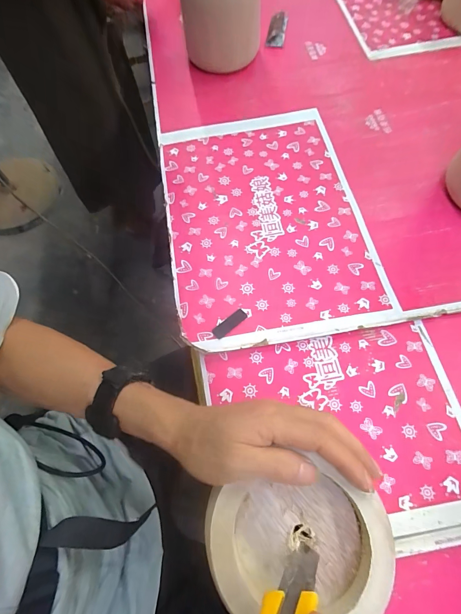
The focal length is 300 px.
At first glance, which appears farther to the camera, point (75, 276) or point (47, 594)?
point (75, 276)

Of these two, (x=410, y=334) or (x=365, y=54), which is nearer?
(x=410, y=334)

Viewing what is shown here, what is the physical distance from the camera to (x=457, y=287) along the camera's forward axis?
395 mm

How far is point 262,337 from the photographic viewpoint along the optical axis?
1.228 feet

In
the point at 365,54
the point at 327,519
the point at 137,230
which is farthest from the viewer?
the point at 137,230

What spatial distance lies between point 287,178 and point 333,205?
0.088 metres

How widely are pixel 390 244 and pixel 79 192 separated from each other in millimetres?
990

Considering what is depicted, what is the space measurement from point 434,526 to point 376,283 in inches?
10.88

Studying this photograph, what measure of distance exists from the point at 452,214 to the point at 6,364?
591 millimetres

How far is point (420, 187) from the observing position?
478 millimetres

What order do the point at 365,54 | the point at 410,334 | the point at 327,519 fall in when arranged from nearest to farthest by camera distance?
the point at 327,519, the point at 410,334, the point at 365,54

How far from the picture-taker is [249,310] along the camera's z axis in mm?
397

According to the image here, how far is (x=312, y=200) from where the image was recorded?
1.561 ft

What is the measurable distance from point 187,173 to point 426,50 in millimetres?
552

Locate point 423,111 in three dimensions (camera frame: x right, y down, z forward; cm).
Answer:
(34.0, -34.2, 55.9)

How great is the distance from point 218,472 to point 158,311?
3.398ft

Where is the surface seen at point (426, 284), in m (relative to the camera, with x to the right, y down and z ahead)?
(0.255, -0.027, 0.399)

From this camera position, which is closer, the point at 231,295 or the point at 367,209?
the point at 231,295

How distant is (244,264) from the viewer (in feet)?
1.412

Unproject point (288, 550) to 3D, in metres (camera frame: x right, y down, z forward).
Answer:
(0.041, 0.172, 0.203)

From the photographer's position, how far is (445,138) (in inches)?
20.91

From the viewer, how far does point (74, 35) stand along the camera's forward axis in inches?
24.70

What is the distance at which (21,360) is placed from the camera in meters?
0.275
